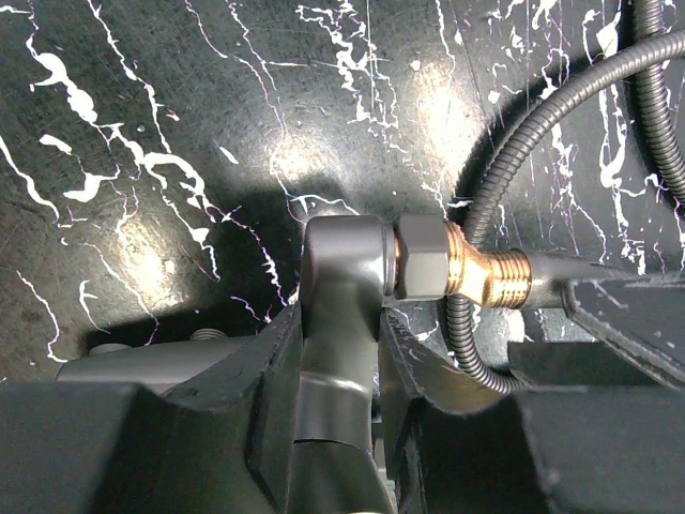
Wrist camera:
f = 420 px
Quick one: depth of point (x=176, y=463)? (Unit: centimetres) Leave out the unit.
4.2
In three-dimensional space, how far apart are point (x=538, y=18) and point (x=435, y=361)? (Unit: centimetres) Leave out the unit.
21.3
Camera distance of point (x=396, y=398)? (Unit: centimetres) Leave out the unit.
7.7
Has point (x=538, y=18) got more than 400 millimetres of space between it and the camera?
nope
